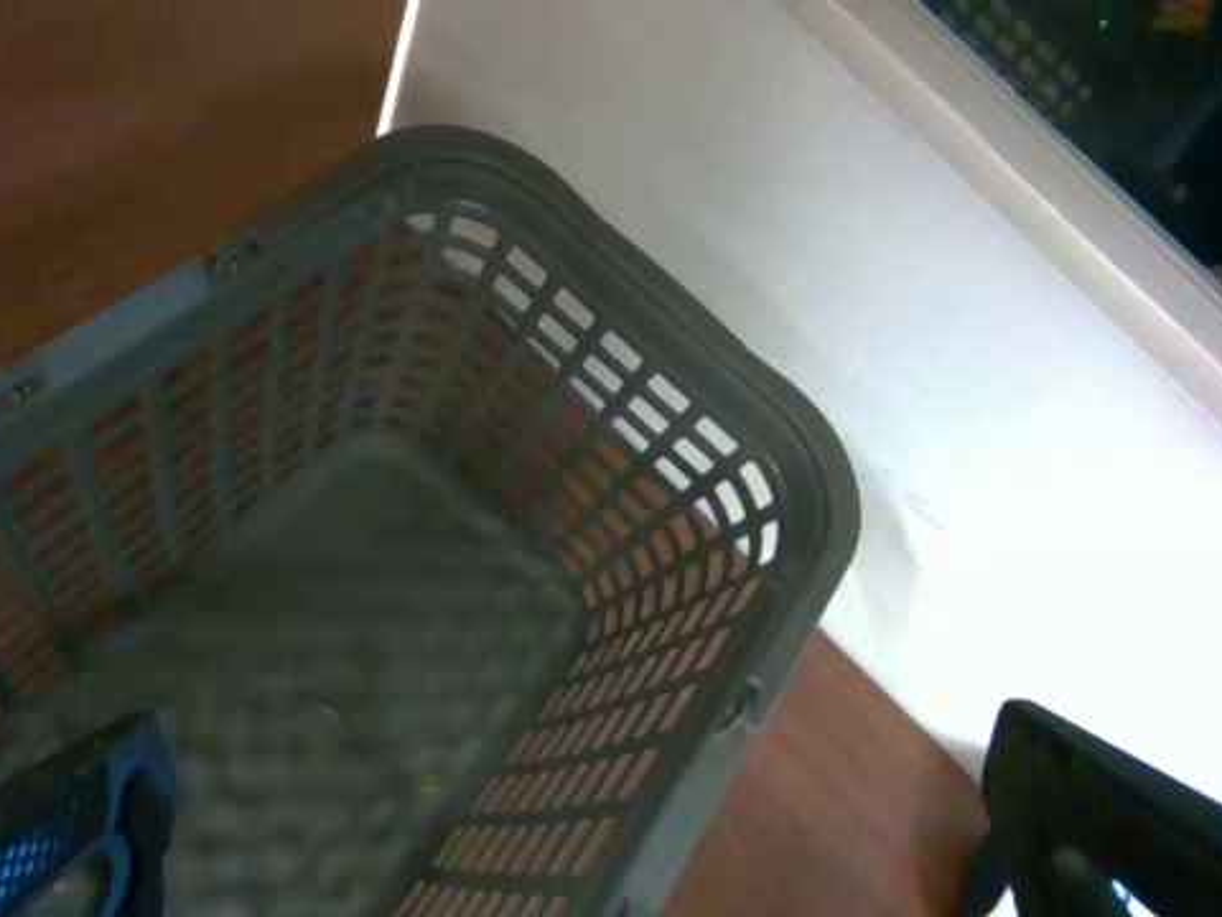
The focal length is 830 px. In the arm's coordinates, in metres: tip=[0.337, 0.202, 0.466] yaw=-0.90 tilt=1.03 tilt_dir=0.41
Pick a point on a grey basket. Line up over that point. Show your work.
Grey basket: at (434, 319)
Where the gripper would land: (255, 891)
Gap right in the picture ≈ 0.035 m
Gap up in the picture ≈ 0.311 m
Picture right, in the arm's axes = (cos(yaw), sin(yaw)) = (cos(-0.90), sin(-0.90)) = (0.622, -0.783)
Picture up, in the arm's axes = (-sin(yaw), cos(yaw)) = (0.783, 0.622)
Move = gap right × picture right + gap up × picture up = 0.035 × (0.622, -0.783) + 0.311 × (0.783, 0.622) = (0.265, 0.166) m
New position = tip + move = (0.337, 0.202) + (0.265, 0.166) = (0.602, 0.368) m
Length of the move = √(0.265² + 0.166²) = 0.313 m
Lined up before the move (within 0.02 m)? 0.313 ≥ 0.02, so no
